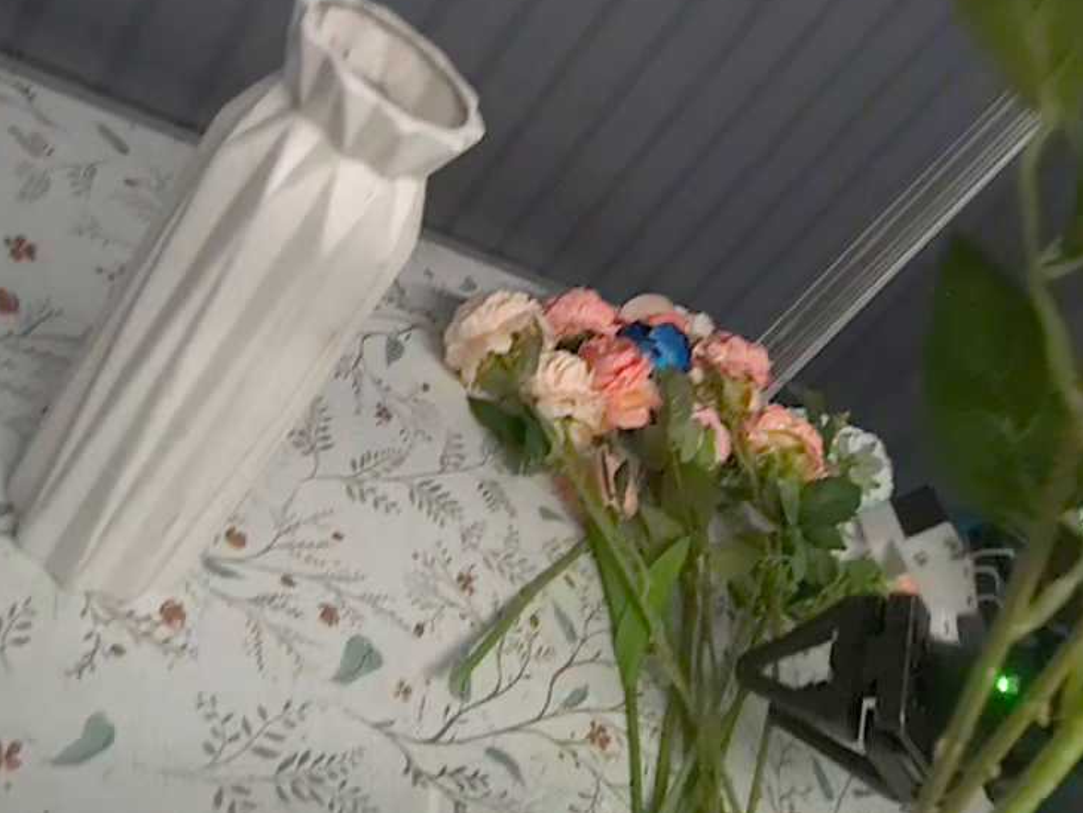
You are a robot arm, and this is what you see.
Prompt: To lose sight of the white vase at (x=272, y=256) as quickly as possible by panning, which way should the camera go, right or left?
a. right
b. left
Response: a.

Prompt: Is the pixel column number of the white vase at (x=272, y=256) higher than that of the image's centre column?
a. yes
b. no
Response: b.

